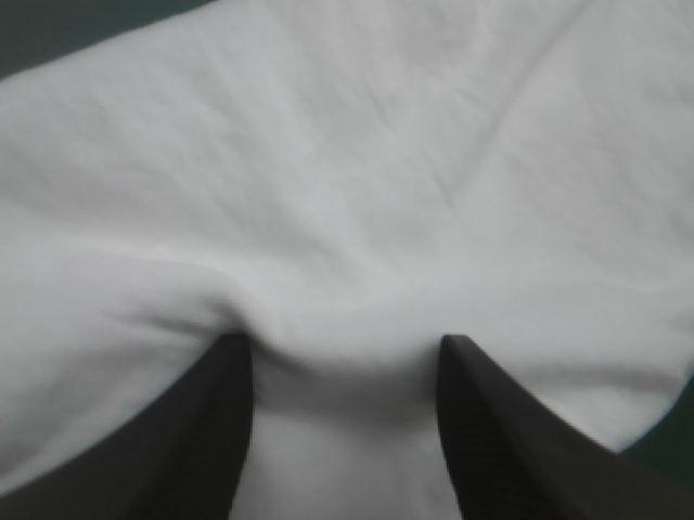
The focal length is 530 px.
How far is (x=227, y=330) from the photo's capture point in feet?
0.377

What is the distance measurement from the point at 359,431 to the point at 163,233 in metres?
0.065

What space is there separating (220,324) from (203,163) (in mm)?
34

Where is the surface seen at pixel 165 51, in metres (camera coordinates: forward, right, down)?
(0.116, -0.038, -0.039)

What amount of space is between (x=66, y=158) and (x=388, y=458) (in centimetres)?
9.8

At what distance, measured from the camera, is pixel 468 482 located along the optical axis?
9.7 cm

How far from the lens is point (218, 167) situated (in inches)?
4.49

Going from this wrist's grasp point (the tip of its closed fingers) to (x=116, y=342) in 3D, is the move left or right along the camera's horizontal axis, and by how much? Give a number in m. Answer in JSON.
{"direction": "left", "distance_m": 0.045}

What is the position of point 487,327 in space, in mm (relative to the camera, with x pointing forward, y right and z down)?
(130, 35, 23)

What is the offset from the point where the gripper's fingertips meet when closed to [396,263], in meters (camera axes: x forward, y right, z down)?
(0.007, 0.011, -0.024)

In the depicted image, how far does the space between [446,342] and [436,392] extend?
0.015 meters

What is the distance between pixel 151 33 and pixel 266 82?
26mm

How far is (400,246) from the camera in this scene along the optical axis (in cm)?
12.7

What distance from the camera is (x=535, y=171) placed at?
14.2 cm

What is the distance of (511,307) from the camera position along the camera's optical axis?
13.5 centimetres

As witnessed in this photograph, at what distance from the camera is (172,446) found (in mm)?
75

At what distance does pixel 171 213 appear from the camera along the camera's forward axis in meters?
0.112

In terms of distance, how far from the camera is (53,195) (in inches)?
4.14

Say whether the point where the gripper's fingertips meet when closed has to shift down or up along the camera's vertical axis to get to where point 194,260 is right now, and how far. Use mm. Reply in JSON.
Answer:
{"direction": "up", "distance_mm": 26}

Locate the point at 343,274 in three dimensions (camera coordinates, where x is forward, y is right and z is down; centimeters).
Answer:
(12.2, 0.0, 0.9)

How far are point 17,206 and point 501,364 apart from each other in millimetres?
110

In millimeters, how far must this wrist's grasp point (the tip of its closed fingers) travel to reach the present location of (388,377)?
9
